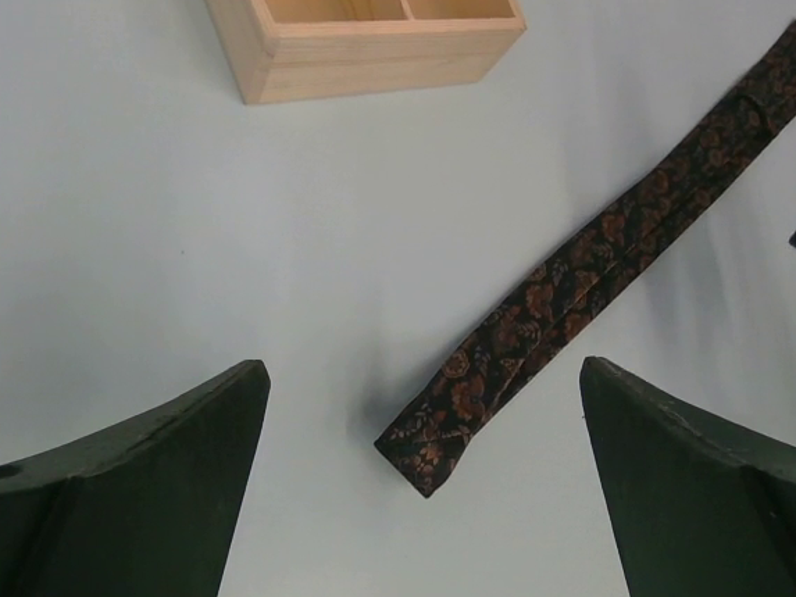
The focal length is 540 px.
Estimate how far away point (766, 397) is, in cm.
40.8
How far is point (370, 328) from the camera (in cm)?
27.4
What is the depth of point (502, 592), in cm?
27.0
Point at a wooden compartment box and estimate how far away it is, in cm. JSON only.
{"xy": [304, 34], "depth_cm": 23.9}
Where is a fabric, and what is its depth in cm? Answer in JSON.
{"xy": [560, 297], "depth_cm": 32.3}
